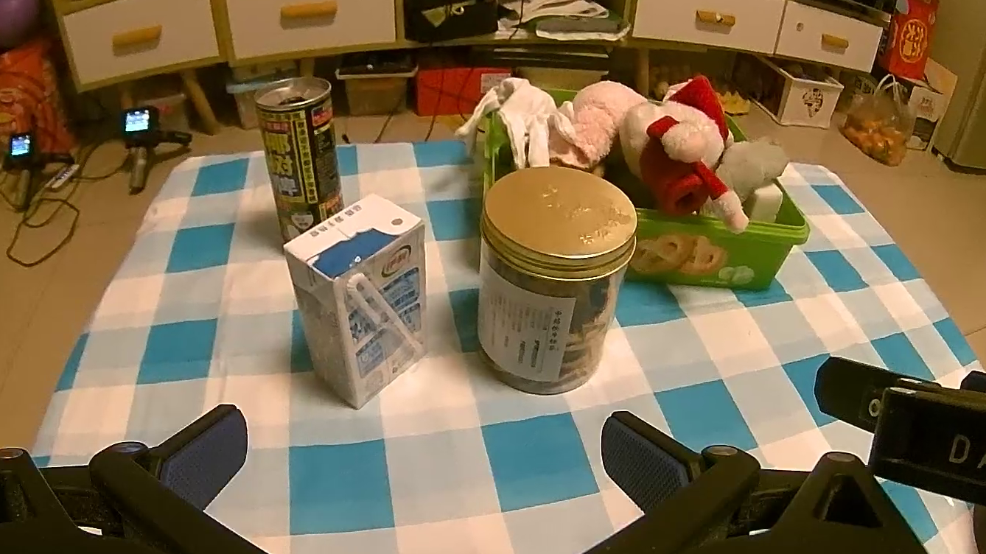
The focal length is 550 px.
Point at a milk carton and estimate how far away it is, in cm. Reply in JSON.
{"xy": [359, 293], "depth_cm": 26.7}
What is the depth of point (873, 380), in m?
0.119
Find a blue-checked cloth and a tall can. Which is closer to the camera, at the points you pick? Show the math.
Blue-checked cloth: pixel (429, 455), depth ≈ 29.4 cm
Tall can: pixel (301, 153), depth ≈ 35.4 cm
Comparison: 29.4 < 35.4
Closer: blue-checked cloth
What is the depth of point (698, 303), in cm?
37.2
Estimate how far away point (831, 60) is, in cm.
119.7
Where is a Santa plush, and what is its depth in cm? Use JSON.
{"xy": [680, 146], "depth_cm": 30.4}
